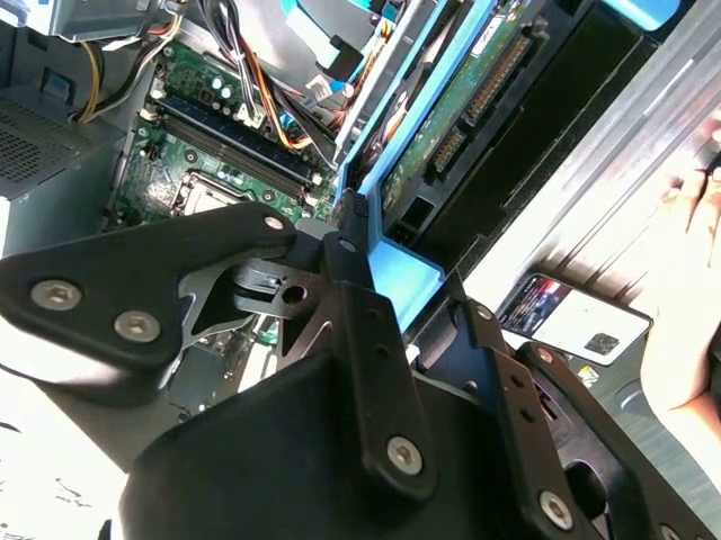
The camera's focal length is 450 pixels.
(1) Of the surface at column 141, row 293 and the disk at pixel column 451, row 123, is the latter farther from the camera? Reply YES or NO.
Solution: YES
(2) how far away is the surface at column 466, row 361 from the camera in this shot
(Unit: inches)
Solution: Approximately 4.2 in.
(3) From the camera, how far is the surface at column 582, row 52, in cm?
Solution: The depth is 10.1 cm.
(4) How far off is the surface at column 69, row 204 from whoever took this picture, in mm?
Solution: Somewhere near 345 mm.
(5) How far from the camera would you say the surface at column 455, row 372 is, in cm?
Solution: The depth is 10.8 cm.
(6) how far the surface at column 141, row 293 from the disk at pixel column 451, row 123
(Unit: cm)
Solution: About 8.6 cm, straight-line.
